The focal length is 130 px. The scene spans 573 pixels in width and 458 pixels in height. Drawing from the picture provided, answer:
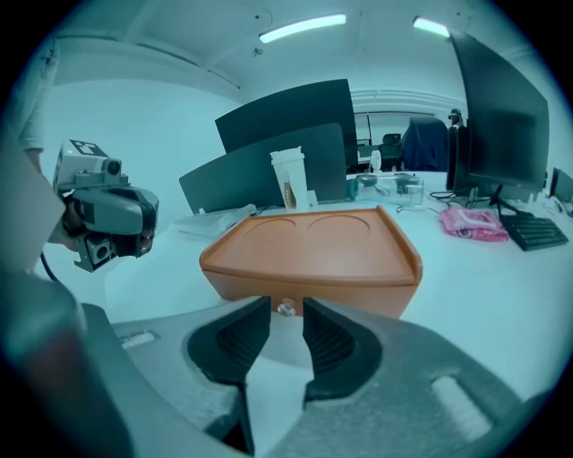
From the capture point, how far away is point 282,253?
15.8cm

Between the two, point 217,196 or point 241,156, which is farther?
point 217,196

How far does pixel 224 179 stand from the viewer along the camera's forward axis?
21.36 inches

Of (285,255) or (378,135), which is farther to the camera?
(378,135)

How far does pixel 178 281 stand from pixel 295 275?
302mm

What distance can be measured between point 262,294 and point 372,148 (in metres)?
3.640

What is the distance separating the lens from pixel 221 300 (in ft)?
0.650

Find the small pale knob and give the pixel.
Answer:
(287, 309)

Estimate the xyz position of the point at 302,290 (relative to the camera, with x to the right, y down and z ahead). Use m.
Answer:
(0.014, 0.062, 0.125)

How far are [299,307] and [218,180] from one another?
60.5 cm

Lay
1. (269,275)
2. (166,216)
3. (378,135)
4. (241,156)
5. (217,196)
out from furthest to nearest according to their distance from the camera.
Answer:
(378,135)
(166,216)
(217,196)
(241,156)
(269,275)

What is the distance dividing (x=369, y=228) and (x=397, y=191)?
0.339 meters

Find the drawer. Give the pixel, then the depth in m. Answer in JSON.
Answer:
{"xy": [357, 291], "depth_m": 0.105}

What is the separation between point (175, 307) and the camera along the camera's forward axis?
190 millimetres

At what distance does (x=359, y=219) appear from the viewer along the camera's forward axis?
184 mm

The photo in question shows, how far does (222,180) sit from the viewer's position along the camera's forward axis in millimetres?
546

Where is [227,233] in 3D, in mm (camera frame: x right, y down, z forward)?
(-102, 9, 219)

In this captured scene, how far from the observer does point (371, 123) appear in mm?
2522

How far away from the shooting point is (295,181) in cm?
34.3
